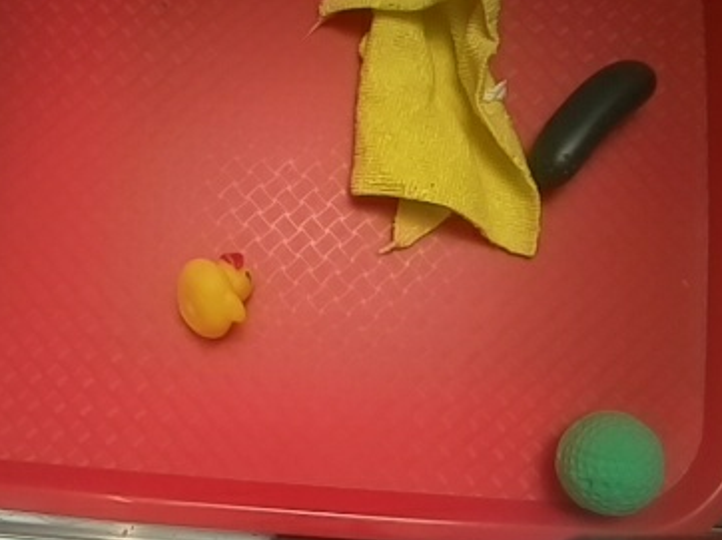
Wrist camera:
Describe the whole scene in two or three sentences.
A red tray with a woven-looking textured surface holds a few separate items. A crumpled yellow cloth lies near the top beside a dark, elongated, slightly curved object, with a yellow rubber duck on the left. A green textured ball sits in the lower right corner.
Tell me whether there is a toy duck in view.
Yes, there is.
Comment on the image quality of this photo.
The photo is slightly soft and grainy, but the objects are still easy to make out.
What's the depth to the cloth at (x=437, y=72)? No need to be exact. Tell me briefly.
The camera is 30 cm from the cloth at (x=437, y=72).
